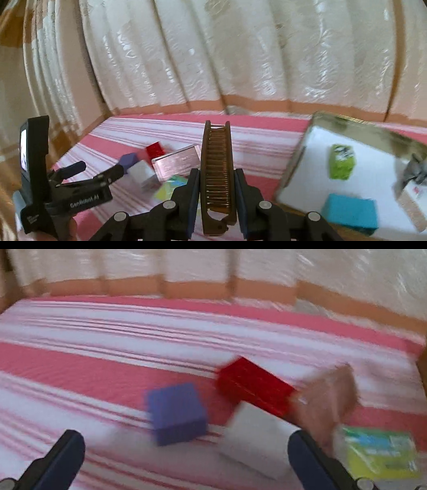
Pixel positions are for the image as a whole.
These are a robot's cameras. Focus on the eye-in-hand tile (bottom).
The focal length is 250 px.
**Any idea how wide the blue block at (x=176, y=419) is? No need to be exact. Tell me briefly.**
Looks like 0.04 m.

**Which is at a greater distance from the camera, the pink striped cloth at (x=72, y=369) or the green-yellow packet at (x=381, y=453)? Tell me briefly.**
The pink striped cloth is further.

**Kindly provide the distance between the blue block at (x=176, y=419) and the red brick at (x=253, y=387). No need to be exact. Tell me briefly.**
~0.06 m

**How far does the camera sit from the red brick at (x=253, y=387)? No need to be exact. Tell me briefly.**
Maybe 0.18 m.

**Between the white block at (x=257, y=445) and the pink striped cloth at (x=72, y=369), what's the distance? No need to be exact. Tell me briefly.**
approx 0.19 m

